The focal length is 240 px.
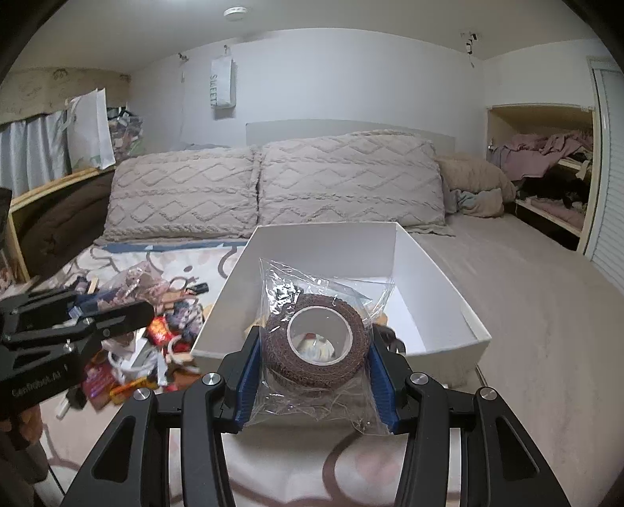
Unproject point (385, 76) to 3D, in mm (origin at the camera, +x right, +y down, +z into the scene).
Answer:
(375, -940, 997)

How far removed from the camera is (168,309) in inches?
14.56

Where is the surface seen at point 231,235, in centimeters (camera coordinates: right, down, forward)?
(-25.4, -6.0, 74.7)

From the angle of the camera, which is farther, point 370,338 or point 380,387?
point 370,338

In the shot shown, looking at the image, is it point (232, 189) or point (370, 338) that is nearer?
point (370, 338)

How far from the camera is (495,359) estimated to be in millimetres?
260

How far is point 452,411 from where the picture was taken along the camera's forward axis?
0.057 m

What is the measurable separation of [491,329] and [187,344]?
479 mm

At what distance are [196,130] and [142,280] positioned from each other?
1.342 m

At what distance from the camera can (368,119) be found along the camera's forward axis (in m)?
1.113

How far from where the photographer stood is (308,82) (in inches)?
40.76

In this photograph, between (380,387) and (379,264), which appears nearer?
(380,387)

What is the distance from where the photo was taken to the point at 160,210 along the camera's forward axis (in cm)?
73.4

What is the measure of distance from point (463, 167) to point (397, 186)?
0.451 metres

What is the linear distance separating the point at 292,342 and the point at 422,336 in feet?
0.931

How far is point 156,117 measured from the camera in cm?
108.8

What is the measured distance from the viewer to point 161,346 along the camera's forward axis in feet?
0.927
